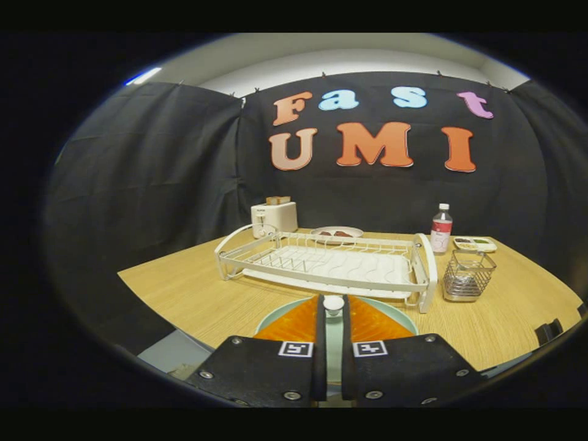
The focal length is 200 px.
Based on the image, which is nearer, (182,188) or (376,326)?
(376,326)

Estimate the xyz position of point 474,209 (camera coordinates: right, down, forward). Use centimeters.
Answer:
(78.5, -7.1, 62.0)

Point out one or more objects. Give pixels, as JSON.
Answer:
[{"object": "spoon", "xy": [332, 304]}, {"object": "plate", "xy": [402, 316]}]

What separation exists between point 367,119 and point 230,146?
2.710 ft

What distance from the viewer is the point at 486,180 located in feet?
1.860

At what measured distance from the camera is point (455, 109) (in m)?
0.569

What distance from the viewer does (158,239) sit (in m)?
0.899

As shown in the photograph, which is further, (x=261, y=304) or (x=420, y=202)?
(x=420, y=202)

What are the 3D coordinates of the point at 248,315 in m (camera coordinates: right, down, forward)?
(-0.085, 0.187, 0.310)

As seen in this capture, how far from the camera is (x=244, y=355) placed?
62 millimetres

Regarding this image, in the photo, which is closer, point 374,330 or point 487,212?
point 374,330

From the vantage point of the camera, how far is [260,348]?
6.7 centimetres

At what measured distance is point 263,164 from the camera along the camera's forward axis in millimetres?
1105

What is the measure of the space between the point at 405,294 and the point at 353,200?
0.656 metres

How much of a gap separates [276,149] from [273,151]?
2.2 cm

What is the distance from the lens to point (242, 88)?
1140 millimetres

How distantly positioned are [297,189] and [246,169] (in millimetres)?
381

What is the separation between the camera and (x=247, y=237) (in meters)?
0.863
